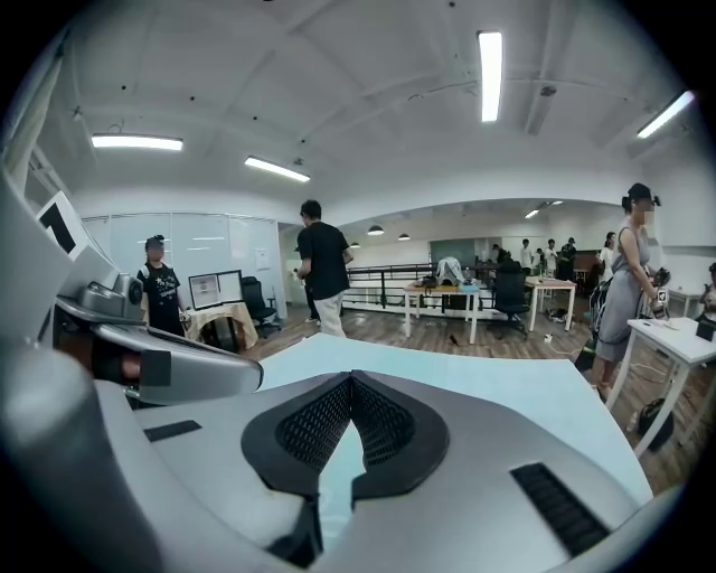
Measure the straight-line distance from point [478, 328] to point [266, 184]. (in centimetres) 471.8 cm
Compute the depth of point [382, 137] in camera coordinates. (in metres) 2.529 m
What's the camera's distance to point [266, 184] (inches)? 118.4 in
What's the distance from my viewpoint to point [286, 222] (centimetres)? 351.9 cm
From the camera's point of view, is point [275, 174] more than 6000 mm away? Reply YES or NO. NO
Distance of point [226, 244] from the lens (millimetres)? 2506 mm
